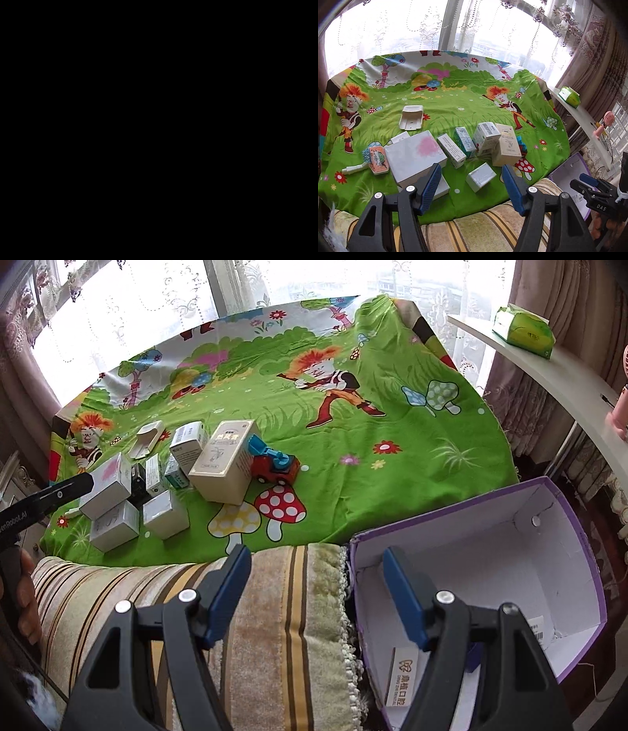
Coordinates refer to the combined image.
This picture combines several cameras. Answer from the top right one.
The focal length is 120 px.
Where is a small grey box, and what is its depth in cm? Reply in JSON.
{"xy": [480, 179], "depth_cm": 20.0}
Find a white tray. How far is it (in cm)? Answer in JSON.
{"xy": [411, 117], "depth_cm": 30.3}
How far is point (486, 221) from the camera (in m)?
0.147
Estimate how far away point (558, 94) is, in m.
0.570
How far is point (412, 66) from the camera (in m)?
0.418
